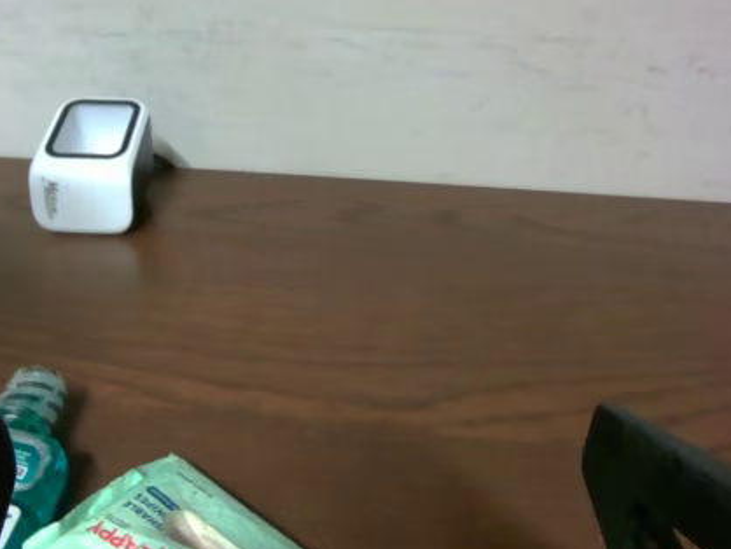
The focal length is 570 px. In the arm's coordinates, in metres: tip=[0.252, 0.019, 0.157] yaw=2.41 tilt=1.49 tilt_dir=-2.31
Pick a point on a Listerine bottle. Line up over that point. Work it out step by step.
Listerine bottle: at (27, 406)
Where the gripper would land: below the picture
Error right in the picture: about -0.130 m
Error up in the picture: about 0.142 m
Picture right, in the arm's axes = (cos(yaw), sin(yaw)) = (cos(2.41), sin(2.41)) = (-0.744, 0.668)
Picture up, in the arm's axes = (-sin(yaw), cos(yaw)) = (-0.668, -0.744)
Move = error right * picture right + error up * picture up = -0.130 * (-0.744, 0.668) + 0.142 * (-0.668, -0.744) = (0.002, -0.192) m
New position = tip + move = (0.252, 0.019) + (0.002, -0.192) = (0.254, -0.173) m
Distance to move = sqrt(0.002^2 + (-0.192)^2) = 0.192 m
Lined up before the move (within 0.02 m)? 0.192 >= 0.02, so no
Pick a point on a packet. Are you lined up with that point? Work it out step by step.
Packet: at (160, 523)
Where the gripper would land: below the picture
Error right in the picture: about -0.051 m
Error up in the picture: about 0.079 m
Picture right, in the arm's axes = (cos(yaw), sin(yaw)) = (cos(2.41), sin(2.41)) = (-0.744, 0.668)
Picture up, in the arm's axes = (-sin(yaw), cos(yaw)) = (-0.668, -0.744)
Move = error right * picture right + error up * picture up = -0.051 * (-0.744, 0.668) + 0.079 * (-0.668, -0.744) = (-0.015, -0.093) m
New position = tip + move = (0.252, 0.019) + (-0.015, -0.093) = (0.237, -0.074) m
Distance to move = sqrt((-0.015)^2 + (-0.093)^2) = 0.094 m
Lined up (within 0.02 m)? 0.094 >= 0.02, so no
